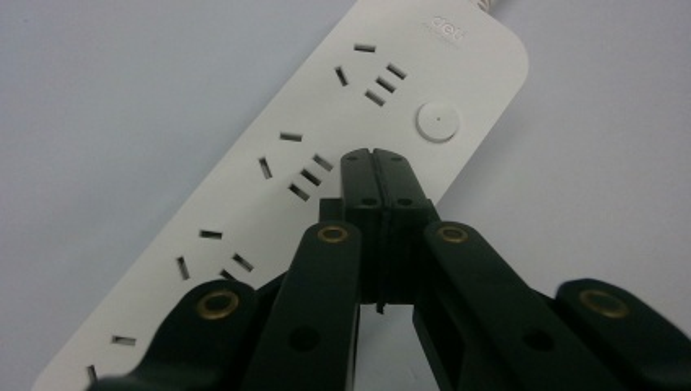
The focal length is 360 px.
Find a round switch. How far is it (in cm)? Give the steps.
Position in the image: (437, 121)
Edges: (418, 123), (458, 123)
Size in pixels = 458 − 418 = 40 px
Actual size ≈ 1.4 cm
Depth = focal length × actual size ÷ size in pixels = 360 × 1.4 ÷ 40 = 12.6 cm
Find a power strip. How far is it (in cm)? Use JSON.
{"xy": [325, 155], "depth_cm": 11.9}
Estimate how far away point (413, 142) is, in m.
0.121
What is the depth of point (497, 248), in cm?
14.7
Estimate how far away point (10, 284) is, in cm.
14.2
